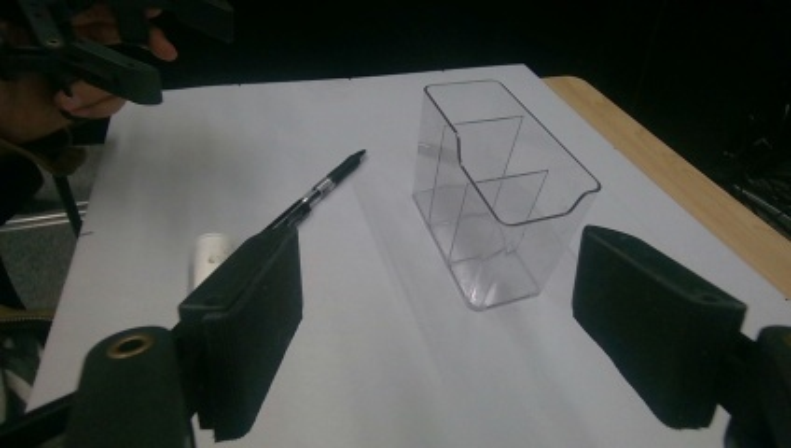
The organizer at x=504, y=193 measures 139 mm across.
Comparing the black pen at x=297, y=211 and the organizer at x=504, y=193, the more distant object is the black pen.
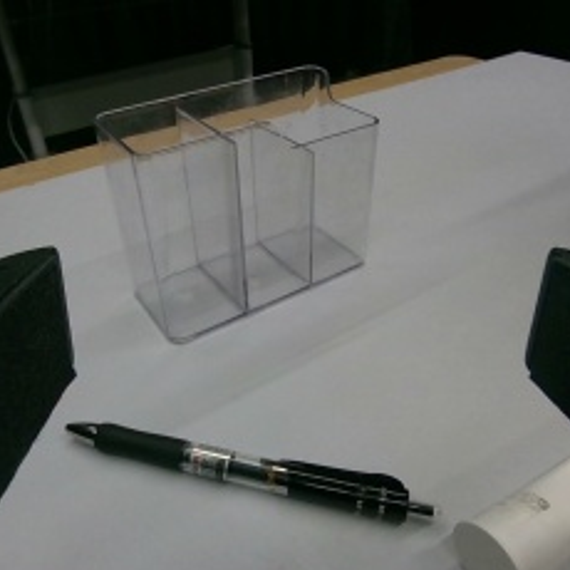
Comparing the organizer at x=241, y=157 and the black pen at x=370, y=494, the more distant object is the organizer.
